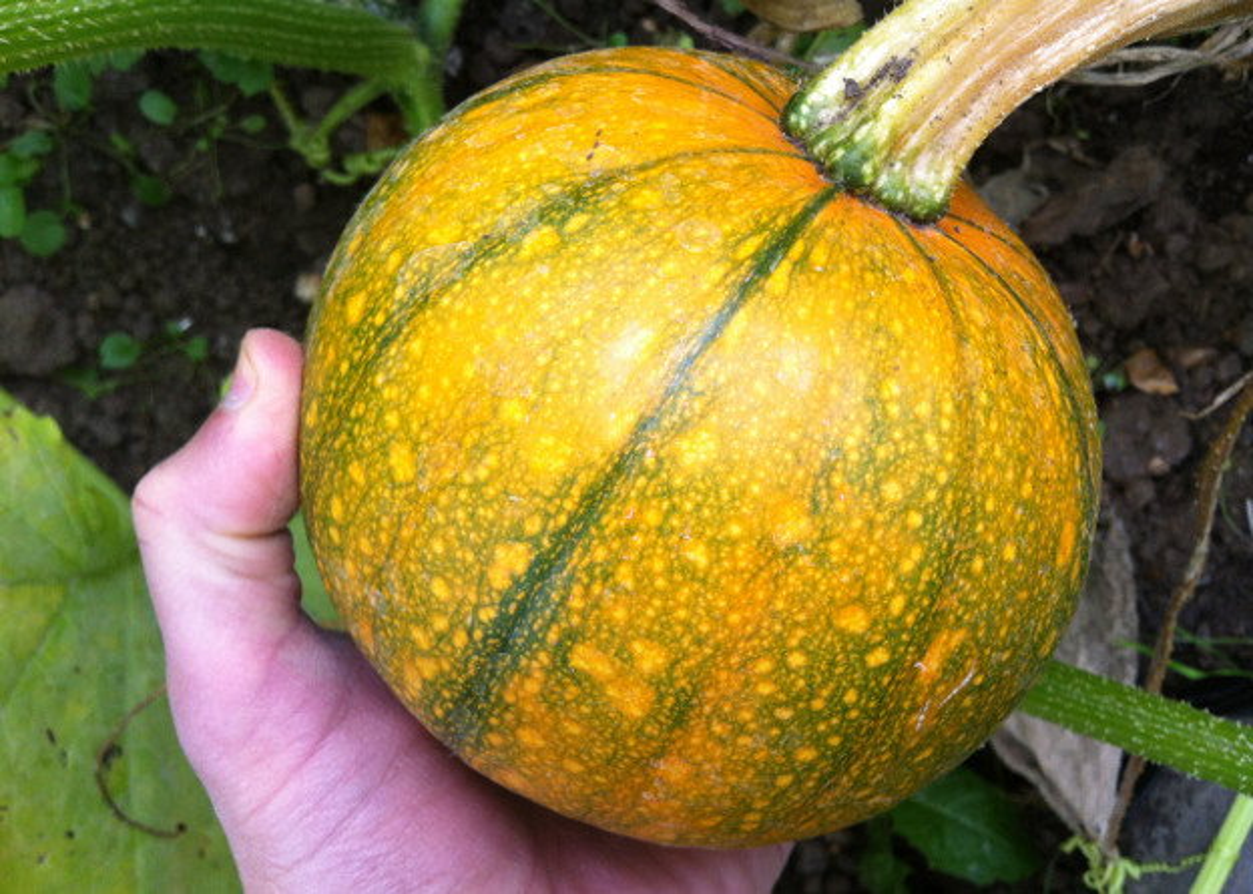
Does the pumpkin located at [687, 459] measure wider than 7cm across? Yes.
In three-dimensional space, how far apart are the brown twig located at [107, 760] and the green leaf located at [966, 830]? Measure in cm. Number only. 21.1
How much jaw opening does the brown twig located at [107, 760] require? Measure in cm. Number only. 2.2
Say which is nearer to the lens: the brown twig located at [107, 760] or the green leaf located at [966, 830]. brown twig
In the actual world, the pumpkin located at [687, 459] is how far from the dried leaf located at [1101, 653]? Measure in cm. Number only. 19.6
